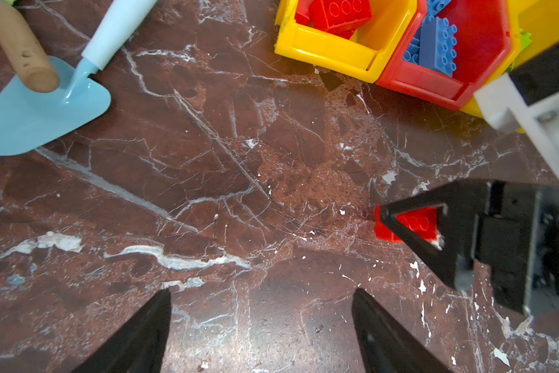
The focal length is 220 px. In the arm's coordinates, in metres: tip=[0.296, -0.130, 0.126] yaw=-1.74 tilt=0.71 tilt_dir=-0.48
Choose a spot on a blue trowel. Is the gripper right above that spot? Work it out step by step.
Blue trowel: pixel (40, 121)
Spot straight below the gripper: (229, 261)
Error right in the picture ≈ -0.155 m
Error up in the picture ≈ 0.106 m
Picture right, in the arm's axes = (cos(yaw), sin(yaw)) = (cos(-1.74), sin(-1.74)) = (-0.168, -0.986)
Picture up, in the arm's axes = (-sin(yaw), cos(yaw)) = (0.986, -0.168)
Move = error right * picture right + error up * picture up = -0.155 * (-0.168, -0.986) + 0.106 * (0.986, -0.168) = (0.131, 0.135) m
Goal = tip + move = (0.296, -0.130) + (0.131, 0.135) = (0.427, 0.005) m
Distance to move = sqrt(0.131^2 + 0.135^2) = 0.188 m
Lined up (within 0.02 m)? 0.188 >= 0.02, so no
